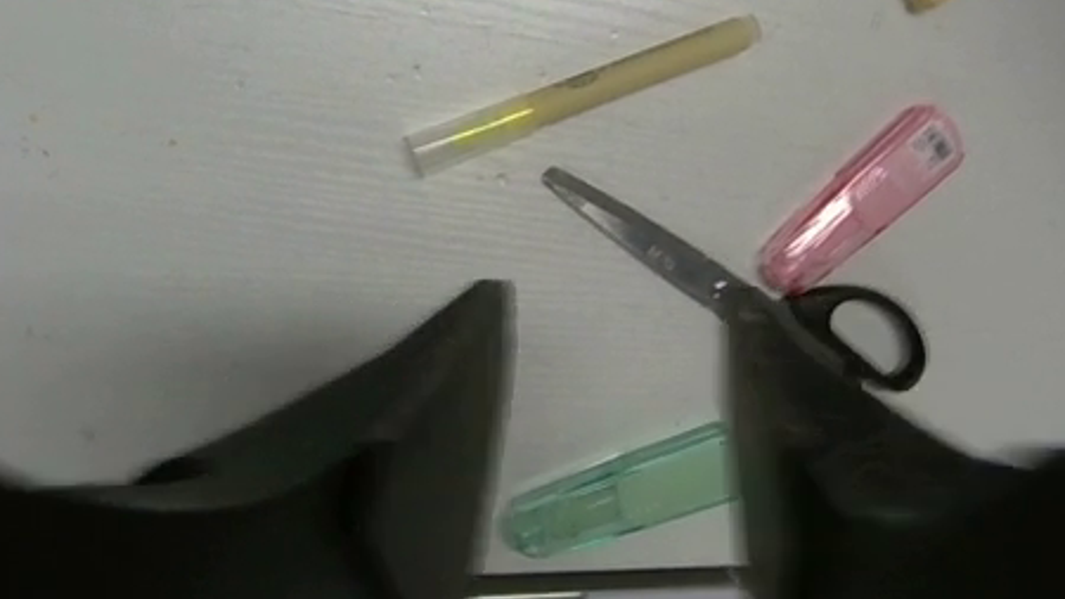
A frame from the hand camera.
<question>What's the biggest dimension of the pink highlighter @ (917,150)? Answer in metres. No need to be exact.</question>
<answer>roughly 0.09 metres</answer>
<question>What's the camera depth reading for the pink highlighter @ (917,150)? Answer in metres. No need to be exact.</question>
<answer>roughly 0.33 metres</answer>
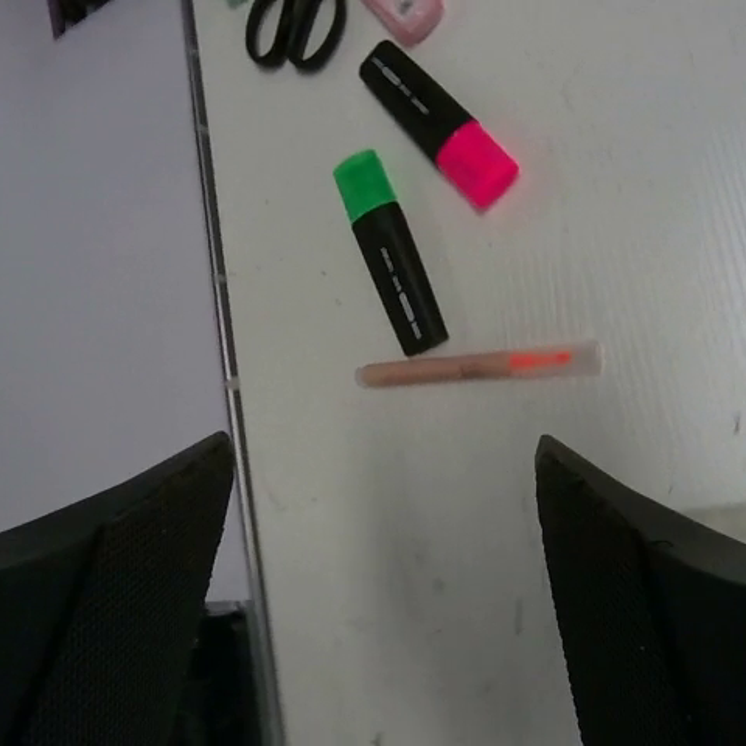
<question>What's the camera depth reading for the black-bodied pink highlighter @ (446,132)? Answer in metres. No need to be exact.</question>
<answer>roughly 0.28 metres</answer>
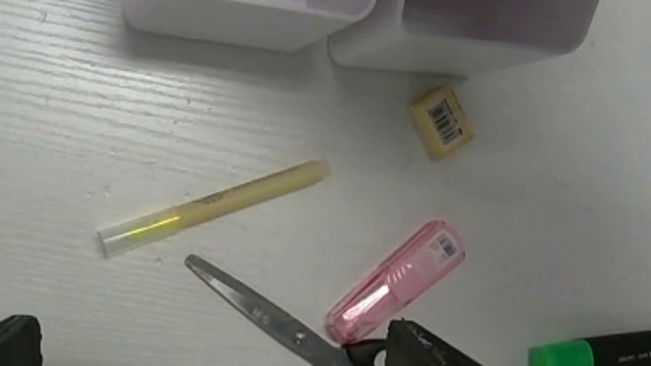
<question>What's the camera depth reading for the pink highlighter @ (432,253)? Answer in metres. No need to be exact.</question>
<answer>roughly 0.35 metres</answer>
